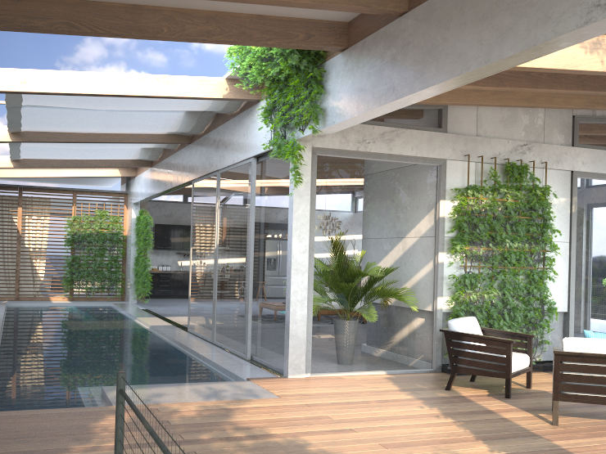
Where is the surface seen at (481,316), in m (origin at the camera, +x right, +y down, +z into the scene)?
(2.19, 1.10, 8.86)

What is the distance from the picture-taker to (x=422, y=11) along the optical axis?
5729 mm

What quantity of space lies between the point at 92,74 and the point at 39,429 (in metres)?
4.70

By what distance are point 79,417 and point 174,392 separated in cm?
136

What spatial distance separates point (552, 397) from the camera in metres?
6.74

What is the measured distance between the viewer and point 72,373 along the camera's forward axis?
865cm

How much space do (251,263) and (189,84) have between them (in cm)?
246

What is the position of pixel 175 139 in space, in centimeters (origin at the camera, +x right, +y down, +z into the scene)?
(-232, -160, 1336)

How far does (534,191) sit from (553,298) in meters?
1.52

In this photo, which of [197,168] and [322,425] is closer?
[322,425]

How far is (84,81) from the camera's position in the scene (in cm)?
873

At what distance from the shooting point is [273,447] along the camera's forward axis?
5175 mm

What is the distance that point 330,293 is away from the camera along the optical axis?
27.8ft

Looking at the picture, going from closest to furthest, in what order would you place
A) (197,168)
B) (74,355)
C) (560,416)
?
(560,416) → (74,355) → (197,168)

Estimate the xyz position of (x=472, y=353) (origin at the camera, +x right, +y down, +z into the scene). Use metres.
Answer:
(1.77, 1.33, 7.54)

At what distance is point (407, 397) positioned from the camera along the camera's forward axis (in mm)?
7191

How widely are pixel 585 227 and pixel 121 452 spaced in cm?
849

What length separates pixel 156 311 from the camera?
1747 cm

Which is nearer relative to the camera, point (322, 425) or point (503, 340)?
point (322, 425)

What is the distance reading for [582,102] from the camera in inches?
362

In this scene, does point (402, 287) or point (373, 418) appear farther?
point (402, 287)

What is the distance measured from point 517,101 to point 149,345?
260 inches

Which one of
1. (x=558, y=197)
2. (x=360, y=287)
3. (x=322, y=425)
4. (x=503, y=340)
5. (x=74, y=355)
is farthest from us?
(x=74, y=355)
